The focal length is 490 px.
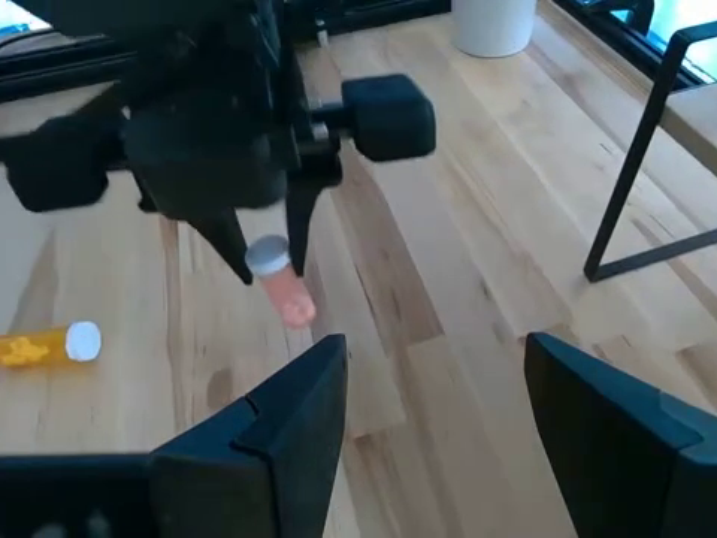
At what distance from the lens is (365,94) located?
0.630 feet

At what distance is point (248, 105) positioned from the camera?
0.18 meters

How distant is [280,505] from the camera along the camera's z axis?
0.06m

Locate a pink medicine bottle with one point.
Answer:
(296, 304)

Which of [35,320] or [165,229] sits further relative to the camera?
[165,229]

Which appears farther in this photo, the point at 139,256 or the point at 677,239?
the point at 139,256

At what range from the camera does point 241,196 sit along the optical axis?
18.7 cm

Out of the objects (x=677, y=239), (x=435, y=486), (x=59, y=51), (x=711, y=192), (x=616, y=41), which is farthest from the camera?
(x=59, y=51)

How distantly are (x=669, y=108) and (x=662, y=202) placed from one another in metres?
0.18

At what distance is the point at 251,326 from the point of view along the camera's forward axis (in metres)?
0.35

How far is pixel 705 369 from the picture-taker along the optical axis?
290 mm

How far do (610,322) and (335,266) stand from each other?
0.663 ft

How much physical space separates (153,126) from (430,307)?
0.22 m

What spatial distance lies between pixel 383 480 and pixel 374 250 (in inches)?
6.82

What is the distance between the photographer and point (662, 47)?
0.51 meters

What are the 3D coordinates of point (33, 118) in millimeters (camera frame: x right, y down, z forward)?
(-353, -164, 555)

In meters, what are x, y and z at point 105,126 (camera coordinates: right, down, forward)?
(-0.104, -0.059, 0.208)

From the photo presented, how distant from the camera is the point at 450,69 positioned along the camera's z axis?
0.54 meters
